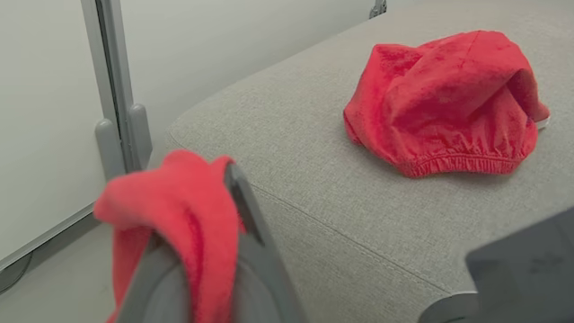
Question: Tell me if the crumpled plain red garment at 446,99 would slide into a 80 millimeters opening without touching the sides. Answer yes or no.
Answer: no

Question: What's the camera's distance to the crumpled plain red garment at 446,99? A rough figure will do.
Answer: ~16 inches

